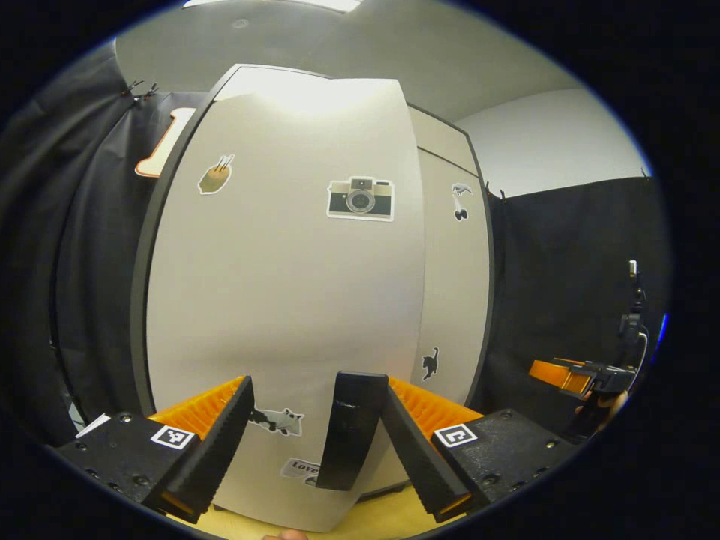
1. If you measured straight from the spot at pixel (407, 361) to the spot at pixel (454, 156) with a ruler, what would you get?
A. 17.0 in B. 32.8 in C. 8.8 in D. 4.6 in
A.
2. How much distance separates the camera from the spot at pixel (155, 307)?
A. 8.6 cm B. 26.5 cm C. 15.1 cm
C.
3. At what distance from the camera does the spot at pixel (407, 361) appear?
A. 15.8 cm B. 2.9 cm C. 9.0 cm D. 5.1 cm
A.
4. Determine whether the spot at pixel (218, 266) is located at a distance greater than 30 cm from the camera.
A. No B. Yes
A.
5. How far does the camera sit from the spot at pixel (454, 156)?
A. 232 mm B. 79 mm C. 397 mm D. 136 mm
C.
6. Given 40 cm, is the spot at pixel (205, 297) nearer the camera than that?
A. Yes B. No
A.
